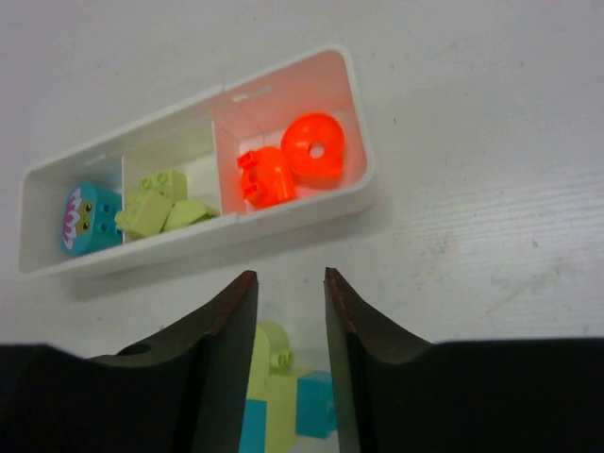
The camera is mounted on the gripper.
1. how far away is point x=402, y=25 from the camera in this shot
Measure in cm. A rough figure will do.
Roughly 28cm from the viewpoint.
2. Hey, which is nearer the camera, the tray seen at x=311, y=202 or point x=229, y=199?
The tray seen at x=311, y=202 is in front.
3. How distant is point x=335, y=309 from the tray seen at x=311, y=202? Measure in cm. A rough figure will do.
About 11cm.
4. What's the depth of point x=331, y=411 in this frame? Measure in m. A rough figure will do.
It's about 0.21m away.
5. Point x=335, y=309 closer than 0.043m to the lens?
No
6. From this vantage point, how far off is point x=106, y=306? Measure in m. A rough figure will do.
I'd say 0.33m.
